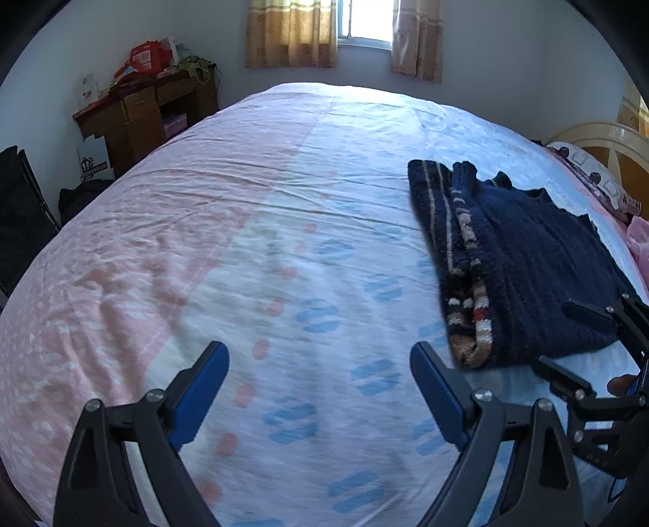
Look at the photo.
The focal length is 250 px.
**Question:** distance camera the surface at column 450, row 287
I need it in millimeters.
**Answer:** 180 mm

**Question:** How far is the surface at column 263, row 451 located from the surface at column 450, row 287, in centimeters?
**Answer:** 17.6 cm

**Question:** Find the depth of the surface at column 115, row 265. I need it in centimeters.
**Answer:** 17.6 cm

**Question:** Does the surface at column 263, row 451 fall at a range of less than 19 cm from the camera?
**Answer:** Yes

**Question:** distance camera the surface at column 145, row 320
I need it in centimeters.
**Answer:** 14.7 cm

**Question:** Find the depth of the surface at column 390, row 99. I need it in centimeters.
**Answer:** 72.0 cm

